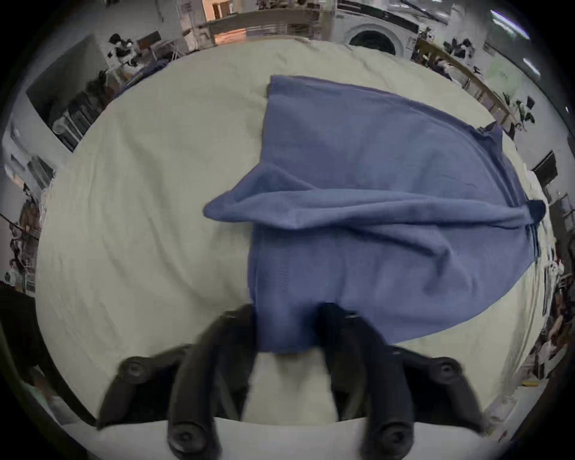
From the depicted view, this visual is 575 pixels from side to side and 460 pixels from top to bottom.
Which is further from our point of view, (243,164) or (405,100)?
(405,100)

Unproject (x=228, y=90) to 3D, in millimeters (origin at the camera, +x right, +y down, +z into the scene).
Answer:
(-87, -205, 185)

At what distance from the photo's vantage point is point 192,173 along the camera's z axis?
0.136 metres

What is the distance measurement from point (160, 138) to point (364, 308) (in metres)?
0.305

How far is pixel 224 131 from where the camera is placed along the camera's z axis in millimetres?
152

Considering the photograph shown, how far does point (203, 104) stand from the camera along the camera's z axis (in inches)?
6.87

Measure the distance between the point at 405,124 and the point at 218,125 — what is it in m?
0.238

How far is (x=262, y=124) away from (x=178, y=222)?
0.413 ft

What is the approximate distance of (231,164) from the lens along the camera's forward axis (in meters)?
0.138

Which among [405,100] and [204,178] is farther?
[405,100]

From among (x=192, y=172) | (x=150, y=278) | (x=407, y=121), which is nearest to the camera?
(x=150, y=278)

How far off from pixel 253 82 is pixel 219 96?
0.188 feet

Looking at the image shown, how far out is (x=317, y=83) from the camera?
0.185 meters

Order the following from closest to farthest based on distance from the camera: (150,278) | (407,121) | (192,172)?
1. (150,278)
2. (192,172)
3. (407,121)

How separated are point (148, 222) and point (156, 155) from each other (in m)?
0.087

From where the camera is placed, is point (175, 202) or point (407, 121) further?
point (407, 121)

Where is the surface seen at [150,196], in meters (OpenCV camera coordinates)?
(-0.134, -0.033, 0.130)

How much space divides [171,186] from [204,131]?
0.244ft

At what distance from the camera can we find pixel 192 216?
0.414ft

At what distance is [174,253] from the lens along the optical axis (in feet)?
0.388

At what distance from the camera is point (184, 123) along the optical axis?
0.162 metres

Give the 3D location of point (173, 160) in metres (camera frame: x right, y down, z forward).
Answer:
(-0.118, -0.073, 0.143)

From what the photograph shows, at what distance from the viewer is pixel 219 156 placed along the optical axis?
5.56 inches
